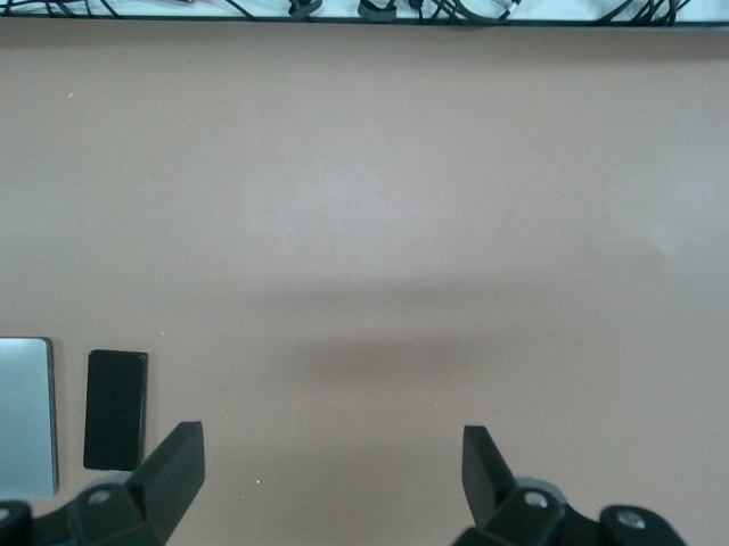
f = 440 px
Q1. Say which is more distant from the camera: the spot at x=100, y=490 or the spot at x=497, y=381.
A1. The spot at x=497, y=381.

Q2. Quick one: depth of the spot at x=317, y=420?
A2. 58.0 cm.

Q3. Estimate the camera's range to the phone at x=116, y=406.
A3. 56.3 cm.

